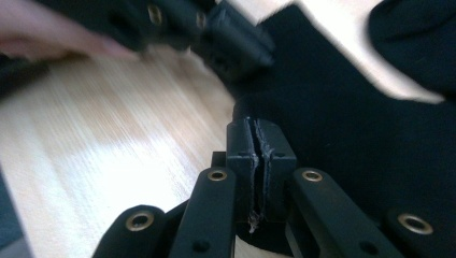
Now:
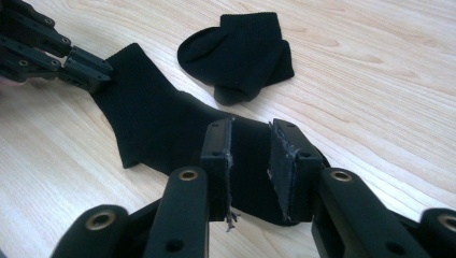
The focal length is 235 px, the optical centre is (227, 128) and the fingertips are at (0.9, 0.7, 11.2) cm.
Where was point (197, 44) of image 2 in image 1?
[412, 9]
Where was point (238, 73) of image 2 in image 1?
out of view
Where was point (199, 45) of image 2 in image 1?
[416, 12]
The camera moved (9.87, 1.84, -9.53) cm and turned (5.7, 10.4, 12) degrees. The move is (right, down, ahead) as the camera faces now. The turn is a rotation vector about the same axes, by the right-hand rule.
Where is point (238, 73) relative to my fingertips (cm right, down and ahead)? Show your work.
In image 1: out of view, so can't triangulate
Estimated depth ≈ 23.3 cm
Right of the camera = (x − centre x) × depth / focal length = (238 − 227) × 23.3 / 235 = 1.1 cm
Down from the camera = (y − centre y) × depth / focal length = (73 − 128) × 23.3 / 235 = -5.5 cm
Offset = (right, down, depth) − fingertips = (1.1, -5.5, 23.3) − (0.9, 0.7, 11.2) = (0.2, -6.2, 12.1) cm
Is that point where the fingertips would close? no
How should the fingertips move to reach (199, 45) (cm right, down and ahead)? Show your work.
In image 1: (416, 12)
Lens distortion: small
With the camera's turn undone = (416, 12) rotated by (-5.7, -10.4, -12) degrees = (327, 23)
Parallax in x = 327 − 199 = 128 px
Pixels from centre = 327 − 227 = 100 px
Depth = (focal length × move right − pixels from centre × move ahead) / parallax = (235 × 9.87 − 100 × (-9.53)) / 128 = (2319.45 − (-953)) / 128 = 3272.45 / 128 = 25.6 cm
Right of the camera = (x − centre x) × depth / focal length = (199 − 227) × 25.6 / 235 = -3.1 cm
Down from the camera = (y − centre y) × depth / focal length = (45 − 128) × 25.6 / 235 = -9.0 cm
Offset = (right, down, depth) − fingertips = (-3.1, -9.0, 25.6) − (0.9, 0.7, 11.2) = (-4.0, -9.7, 14.4) cm
Is that point where the fingertips would close? no
